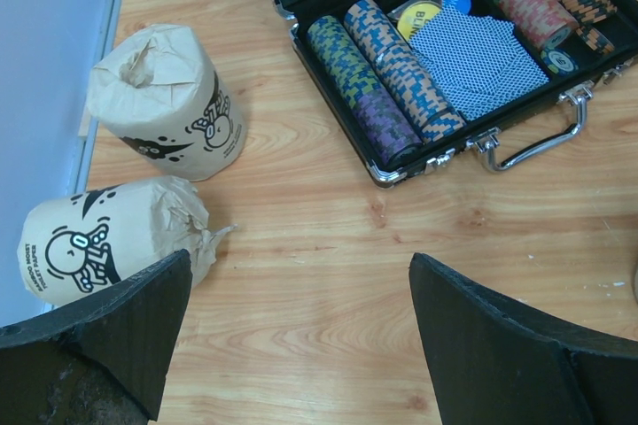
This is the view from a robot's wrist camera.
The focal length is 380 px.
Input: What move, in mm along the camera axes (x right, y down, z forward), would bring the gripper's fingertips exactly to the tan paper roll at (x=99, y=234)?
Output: (-156, -3, 144)
